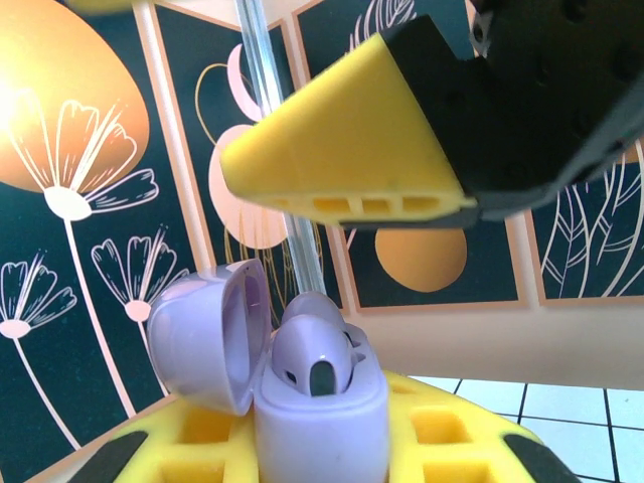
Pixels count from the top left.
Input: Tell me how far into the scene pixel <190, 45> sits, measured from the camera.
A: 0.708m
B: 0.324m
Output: A
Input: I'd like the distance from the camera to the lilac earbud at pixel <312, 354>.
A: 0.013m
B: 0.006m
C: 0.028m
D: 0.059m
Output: D
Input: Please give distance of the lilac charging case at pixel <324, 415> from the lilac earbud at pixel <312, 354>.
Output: 0.009m
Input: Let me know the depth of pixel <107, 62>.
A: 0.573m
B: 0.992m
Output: A
